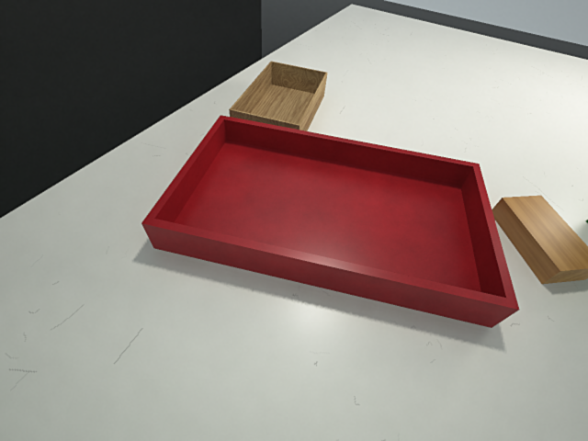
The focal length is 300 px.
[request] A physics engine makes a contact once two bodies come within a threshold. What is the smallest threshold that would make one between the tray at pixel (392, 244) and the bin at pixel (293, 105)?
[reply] 6 mm
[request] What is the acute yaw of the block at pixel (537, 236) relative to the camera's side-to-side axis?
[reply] 82°
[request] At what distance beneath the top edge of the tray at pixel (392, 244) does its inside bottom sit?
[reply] 26 mm
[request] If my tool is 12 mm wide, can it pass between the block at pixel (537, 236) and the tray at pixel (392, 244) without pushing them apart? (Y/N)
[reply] Y
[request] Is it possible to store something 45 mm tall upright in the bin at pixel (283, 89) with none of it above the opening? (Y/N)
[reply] N
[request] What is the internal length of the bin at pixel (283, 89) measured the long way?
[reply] 134 mm
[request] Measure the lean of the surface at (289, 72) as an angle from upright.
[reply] 0°
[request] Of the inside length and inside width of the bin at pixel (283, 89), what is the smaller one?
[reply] 77 mm
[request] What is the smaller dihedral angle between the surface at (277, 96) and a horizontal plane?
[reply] 0°
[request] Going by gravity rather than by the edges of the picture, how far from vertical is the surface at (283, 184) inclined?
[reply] 90°
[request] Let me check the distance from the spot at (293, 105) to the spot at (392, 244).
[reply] 246 mm
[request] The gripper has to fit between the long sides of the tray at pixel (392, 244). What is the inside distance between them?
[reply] 144 mm
